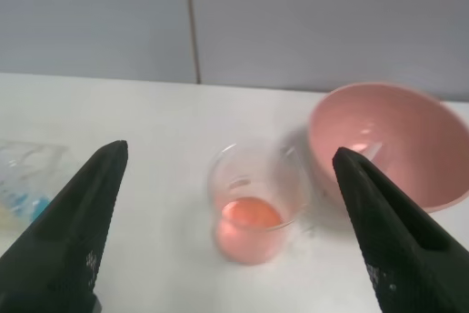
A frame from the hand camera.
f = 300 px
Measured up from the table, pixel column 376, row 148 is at 21 millimeters.
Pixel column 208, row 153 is 0 millimeters above the table.
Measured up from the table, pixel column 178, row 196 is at 0 millimeters.
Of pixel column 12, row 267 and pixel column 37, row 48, pixel column 37, row 48 is lower.
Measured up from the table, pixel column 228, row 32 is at 84 millimeters.
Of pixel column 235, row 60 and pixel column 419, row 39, pixel column 235, row 60 is lower.
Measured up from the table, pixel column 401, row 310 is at 212 millimeters.
